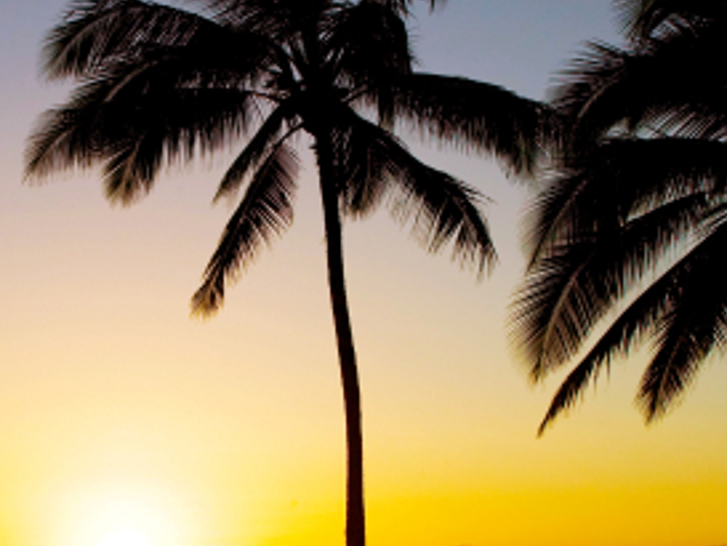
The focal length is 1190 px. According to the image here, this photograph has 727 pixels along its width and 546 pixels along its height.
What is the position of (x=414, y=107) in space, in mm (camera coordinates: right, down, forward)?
(731, -2495, 18416)

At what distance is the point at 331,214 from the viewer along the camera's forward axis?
17512mm

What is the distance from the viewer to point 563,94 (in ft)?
59.3

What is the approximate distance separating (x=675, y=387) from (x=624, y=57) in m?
4.87

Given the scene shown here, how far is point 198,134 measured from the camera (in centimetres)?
1803

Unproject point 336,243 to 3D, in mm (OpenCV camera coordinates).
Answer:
(-401, -425, 17397)

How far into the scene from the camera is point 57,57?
17837 mm

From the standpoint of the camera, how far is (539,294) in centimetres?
1813

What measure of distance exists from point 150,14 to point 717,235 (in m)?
8.82

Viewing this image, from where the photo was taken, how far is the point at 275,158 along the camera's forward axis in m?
18.5

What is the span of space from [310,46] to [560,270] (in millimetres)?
4954

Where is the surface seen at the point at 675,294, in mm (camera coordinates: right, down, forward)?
(4402, 320, 17932)

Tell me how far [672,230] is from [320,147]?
5.19 metres

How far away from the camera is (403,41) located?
58.3ft

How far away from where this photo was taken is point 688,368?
1825 centimetres

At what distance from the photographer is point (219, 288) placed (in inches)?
708

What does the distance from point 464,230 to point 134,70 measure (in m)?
5.46
